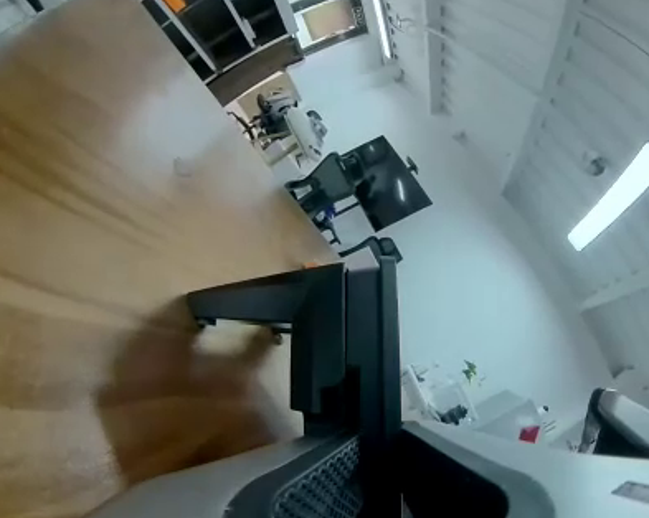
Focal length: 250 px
**Question:** how about the surface at x=413, y=304, is it farther than 4 feet from the camera
Answer in JSON.
**Answer:** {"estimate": true}

**Question:** Compute the depth of the surface at x=217, y=141 in camera coordinates. Answer in feet. Answer in JSON.
**Answer:** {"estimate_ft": 0.9}

**Question:** Which one is closer up, the surface at x=570, y=170 or the surface at x=184, y=117? Answer in JSON.
**Answer:** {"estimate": "surface at x=184, y=117"}

**Question:** How far into the scene is the surface at x=476, y=277, counting from the camera, in feet? Answer in JSON.
**Answer:** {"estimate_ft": 7.0}

**Question:** how far away is the surface at x=426, y=60 from the camera in this shot
Answer in feet. Answer in JSON.
**Answer:** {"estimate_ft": 8.2}

**Question:** How far from the camera would you say the surface at x=420, y=235 is, in feet? Answer in JSON.
**Answer:** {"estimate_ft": 8.1}

